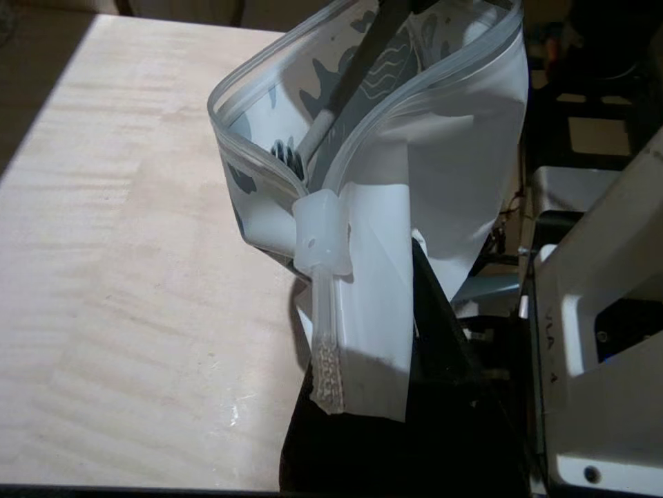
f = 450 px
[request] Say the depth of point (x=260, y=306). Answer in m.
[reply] Around 0.233 metres
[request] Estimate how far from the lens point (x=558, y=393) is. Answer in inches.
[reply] Around 13.1 inches
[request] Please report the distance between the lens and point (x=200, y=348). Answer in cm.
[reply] Around 22.2 centimetres
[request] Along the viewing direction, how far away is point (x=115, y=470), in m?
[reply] Around 0.196 metres
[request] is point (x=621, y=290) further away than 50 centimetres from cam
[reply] No
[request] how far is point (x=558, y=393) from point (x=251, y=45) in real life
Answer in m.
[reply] Around 0.344 metres
